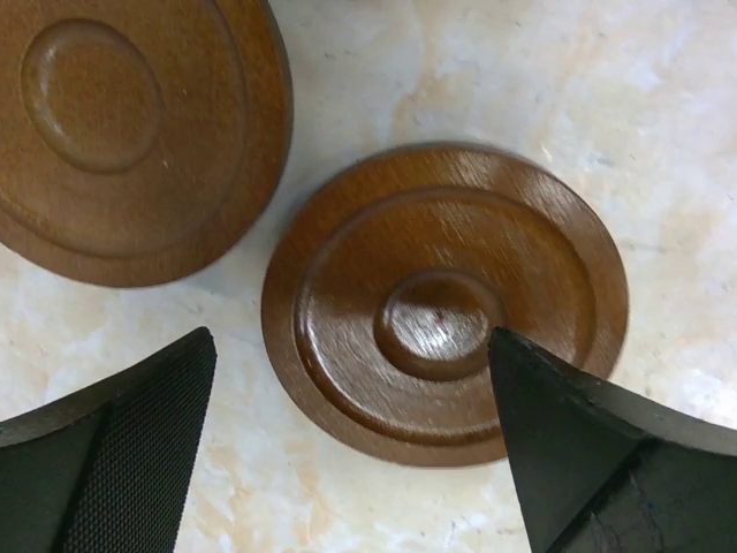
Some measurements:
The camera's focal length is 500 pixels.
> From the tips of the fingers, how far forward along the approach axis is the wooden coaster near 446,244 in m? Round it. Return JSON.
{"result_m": 0.02}
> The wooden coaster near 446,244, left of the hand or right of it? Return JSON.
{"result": "right"}
